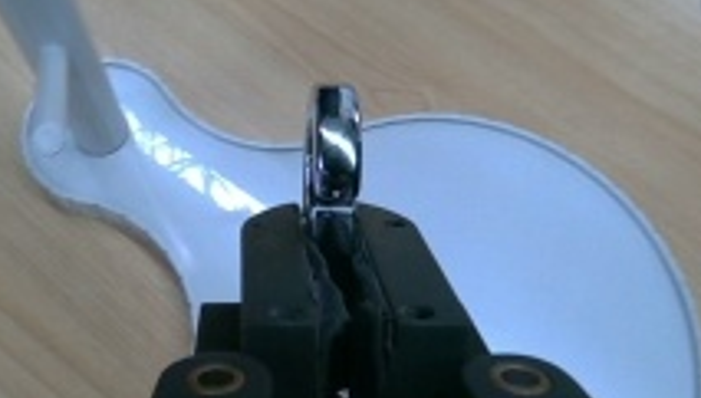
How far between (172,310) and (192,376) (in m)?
0.18

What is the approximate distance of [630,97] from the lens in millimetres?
294

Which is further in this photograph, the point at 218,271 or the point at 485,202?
the point at 485,202

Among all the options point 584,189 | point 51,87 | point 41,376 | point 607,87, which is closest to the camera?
point 51,87

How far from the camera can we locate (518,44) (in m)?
0.30

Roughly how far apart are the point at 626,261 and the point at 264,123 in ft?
0.45

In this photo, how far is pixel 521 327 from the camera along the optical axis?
0.25 m

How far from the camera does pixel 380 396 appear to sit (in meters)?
0.08

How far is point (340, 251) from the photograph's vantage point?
0.344 feet

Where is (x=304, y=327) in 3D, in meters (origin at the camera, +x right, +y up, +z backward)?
(-0.005, -0.014, -0.079)

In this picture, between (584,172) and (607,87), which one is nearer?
(584,172)

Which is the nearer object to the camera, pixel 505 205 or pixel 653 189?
pixel 505 205

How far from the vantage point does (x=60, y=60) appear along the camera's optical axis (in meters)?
0.18

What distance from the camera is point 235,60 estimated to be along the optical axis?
11.15 inches

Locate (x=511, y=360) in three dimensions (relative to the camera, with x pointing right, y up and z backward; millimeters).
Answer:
(17, -17, -78)

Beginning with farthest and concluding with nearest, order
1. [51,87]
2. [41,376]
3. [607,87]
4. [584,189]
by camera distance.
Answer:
[607,87]
[584,189]
[41,376]
[51,87]

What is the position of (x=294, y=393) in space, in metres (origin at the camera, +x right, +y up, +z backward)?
(-0.006, -0.022, -0.078)

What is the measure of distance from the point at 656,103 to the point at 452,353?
0.24 metres

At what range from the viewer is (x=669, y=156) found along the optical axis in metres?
0.29

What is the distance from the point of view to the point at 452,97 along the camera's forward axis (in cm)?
28.7

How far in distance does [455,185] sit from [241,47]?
10.1 cm

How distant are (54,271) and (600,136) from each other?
0.21 m

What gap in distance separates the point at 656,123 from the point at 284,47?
0.15 meters
